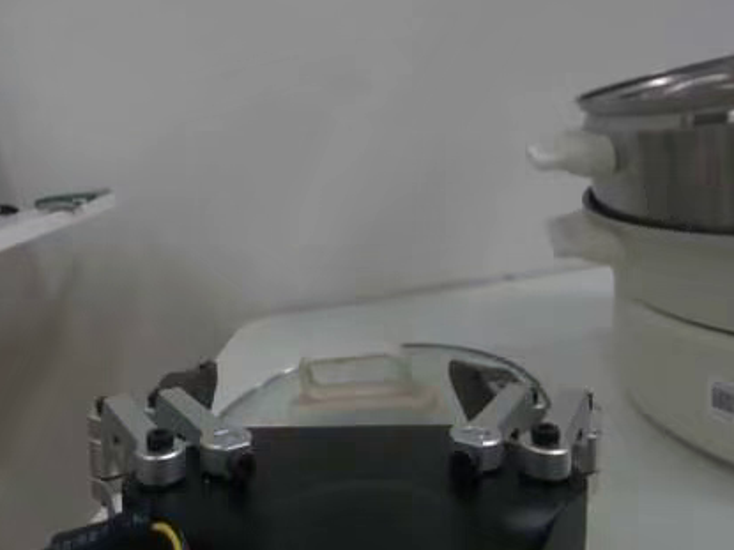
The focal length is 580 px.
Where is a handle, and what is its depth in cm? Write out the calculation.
Position in the image: (579, 151)
Edge pixels: (527, 152), (614, 152)
Span in the image = 614 - 527 = 87 px
Actual span ≈ 5.3 cm
Depth = focal length · actual span / span in the image = 580 · 5.3 / 87 = 35.3 cm
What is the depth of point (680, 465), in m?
0.346
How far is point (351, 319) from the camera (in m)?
0.705
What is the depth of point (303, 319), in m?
0.742
